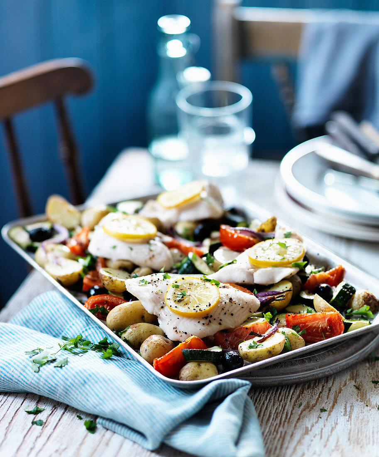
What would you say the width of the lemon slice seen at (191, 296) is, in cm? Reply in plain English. About 5.1 cm.
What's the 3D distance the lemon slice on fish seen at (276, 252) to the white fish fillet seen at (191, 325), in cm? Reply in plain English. Roughly 14.1 cm.
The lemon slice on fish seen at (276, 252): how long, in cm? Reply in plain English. Looks like 5.7 cm.
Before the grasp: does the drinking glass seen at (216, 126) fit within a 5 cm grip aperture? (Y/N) N.
